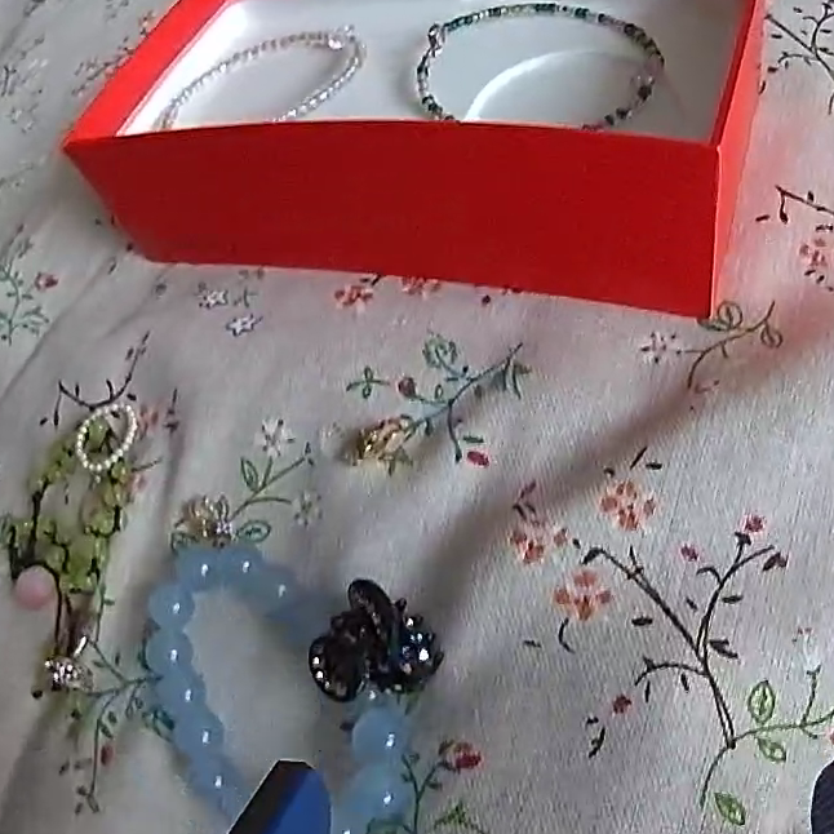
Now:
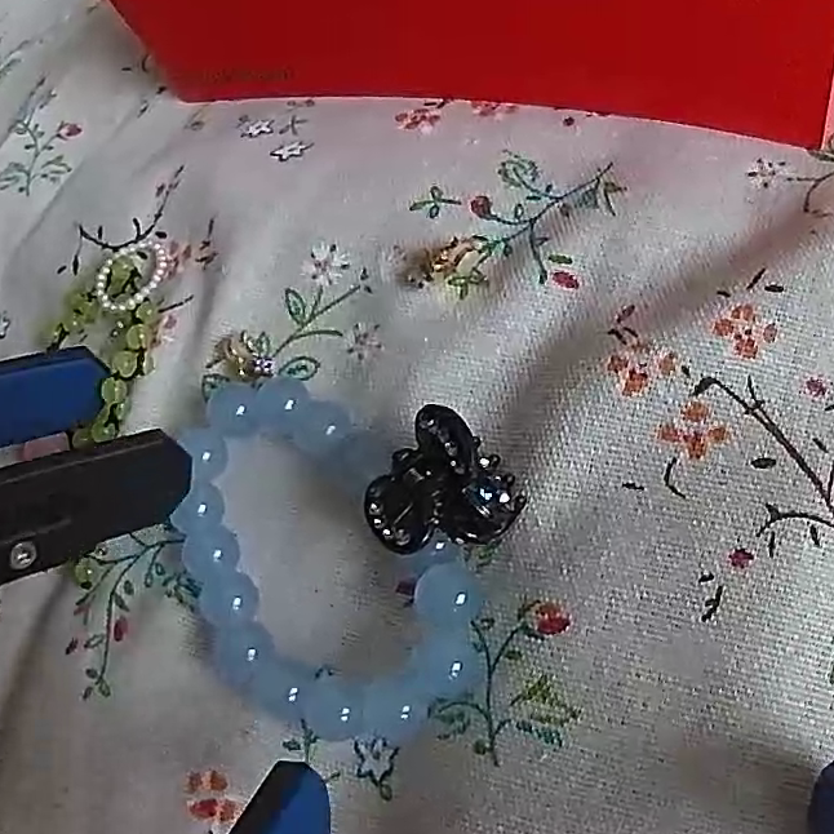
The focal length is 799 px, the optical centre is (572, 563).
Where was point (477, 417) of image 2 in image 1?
[402, 583]
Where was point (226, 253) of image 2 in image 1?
[189, 422]
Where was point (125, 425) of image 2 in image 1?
[106, 576]
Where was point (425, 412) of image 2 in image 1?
[355, 584]
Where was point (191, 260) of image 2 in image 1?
[159, 425]
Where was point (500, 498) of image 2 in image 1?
[420, 656]
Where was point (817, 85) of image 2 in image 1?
[701, 267]
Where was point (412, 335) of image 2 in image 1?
[348, 506]
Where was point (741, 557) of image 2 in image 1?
[622, 702]
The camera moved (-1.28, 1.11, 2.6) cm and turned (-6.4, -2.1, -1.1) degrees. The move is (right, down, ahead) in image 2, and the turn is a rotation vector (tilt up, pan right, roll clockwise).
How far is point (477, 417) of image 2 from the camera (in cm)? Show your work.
Same point in image 1: (402, 583)
Lens distortion: small
Without the rotation = (402, 583) rotated by (6.4, 2.1, 1.1) degrees = (432, 491)
Disparity in y = 491 - 417 = 74 px
Pixels from centre = 491 - 563 = -72 px
Depth = (focal length * move down - pixels from centre * move ahead) / disparity = (799 * 1.11 - (-72) * 2.6) / 74 = (886.89 - (-187.2)) / 74 = 1074.09 / 74 = 14.5 cm
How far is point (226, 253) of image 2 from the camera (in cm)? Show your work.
Same point in image 1: (189, 422)
Lens distortion: too large to triangulate
Depth: about 16.1 cm
